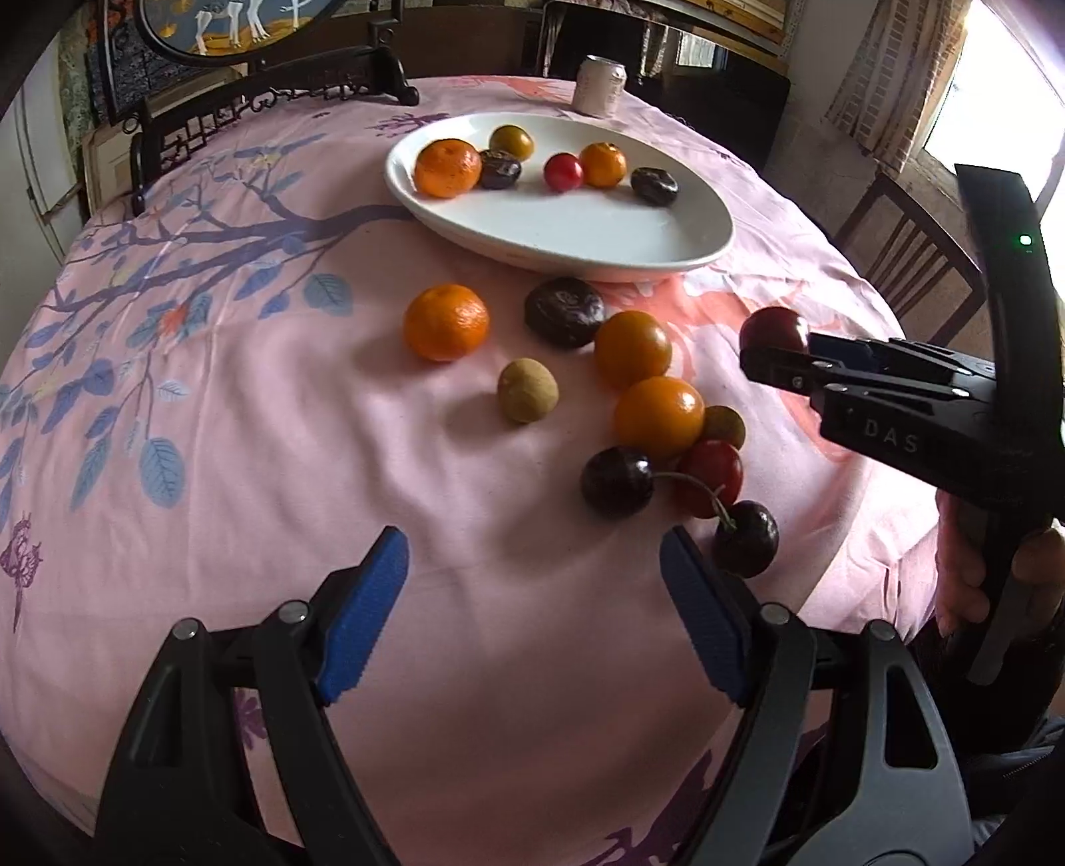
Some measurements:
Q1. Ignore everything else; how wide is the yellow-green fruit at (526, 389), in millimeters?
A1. about 23 mm

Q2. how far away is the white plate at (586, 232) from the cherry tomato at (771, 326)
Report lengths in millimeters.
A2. about 139 mm

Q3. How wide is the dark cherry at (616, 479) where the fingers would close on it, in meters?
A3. about 0.026 m

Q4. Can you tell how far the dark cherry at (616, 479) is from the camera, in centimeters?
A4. about 14.1 cm

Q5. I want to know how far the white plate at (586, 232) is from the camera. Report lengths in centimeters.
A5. about 25.0 cm

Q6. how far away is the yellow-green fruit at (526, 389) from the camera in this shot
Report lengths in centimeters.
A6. about 16.0 cm

